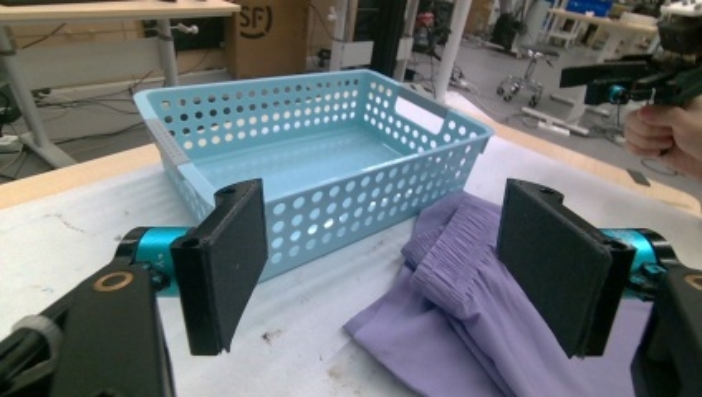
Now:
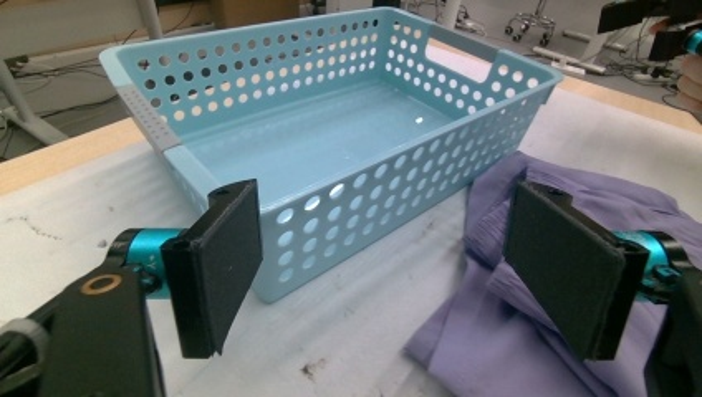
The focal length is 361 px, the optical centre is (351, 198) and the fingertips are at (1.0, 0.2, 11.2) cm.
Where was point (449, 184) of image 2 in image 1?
[398, 211]
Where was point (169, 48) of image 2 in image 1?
[187, 93]
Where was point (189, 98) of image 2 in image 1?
[198, 132]
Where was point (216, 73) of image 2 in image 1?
[221, 114]
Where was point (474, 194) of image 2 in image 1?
[420, 221]
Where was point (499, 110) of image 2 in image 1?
[444, 151]
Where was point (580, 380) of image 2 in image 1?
[474, 357]
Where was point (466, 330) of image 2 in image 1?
[392, 316]
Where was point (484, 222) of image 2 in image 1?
[418, 239]
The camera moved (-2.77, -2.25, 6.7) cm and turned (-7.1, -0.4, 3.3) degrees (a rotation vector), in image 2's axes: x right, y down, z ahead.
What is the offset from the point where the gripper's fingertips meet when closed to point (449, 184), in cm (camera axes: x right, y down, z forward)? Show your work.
Match in image 1: (398, 211)
Lens distortion: small
Corrected for the turn = (398, 211) rotated by (7.1, 0.4, -3.3) degrees = (400, 163)
Disparity in x = 400 - 449 = -49 px
Pixels from centre = 400 - 351 = 49 px
Depth = (focal length * move right - pixels from centre * move ahead) / disparity = (361 * (-2.77) - 49 * 6.7) / (-49) = (-999.97 - 328.3) / (-49) = -1328.27 / (-49) = 27.1 cm
Right of the camera = (x - centre x) * depth / focal length = (449 - 351) * 27.1 / 361 = 7.4 cm
Down from the camera = (y - centre y) * depth / focal length = (184 - 198) * 27.1 / 361 = -1.1 cm
Offset = (right, down, depth) - fingertips = (7.4, -1.1, 27.1) - (1.0, 0.2, 11.2) = (6.4, -1.3, 15.9) cm
Between the fingers? no
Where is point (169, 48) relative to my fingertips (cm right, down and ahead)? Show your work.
Match in image 1: (187, 93)
Lens distortion: small
Corrected for the turn = (187, 93) rotated by (7.1, 0.4, -3.3) degrees = (176, 53)
Disparity in x = 176 - 169 = 7 px, too small to triangulate
Depth by eye ~ 27.4 cm
Right of the camera = (x - centre x) * depth / focal length = (169 - 351) * 27.4 / 361 = -13.8 cm
Down from the camera = (y - centre y) * depth / focal length = (48 - 198) * 27.4 / 361 = -11.4 cm
Offset = (right, down, depth) - fingertips = (-13.8, -11.4, 27.4) - (1.0, 0.2, 11.2) = (-14.8, -11.6, 16.2) cm
Between the fingers? no
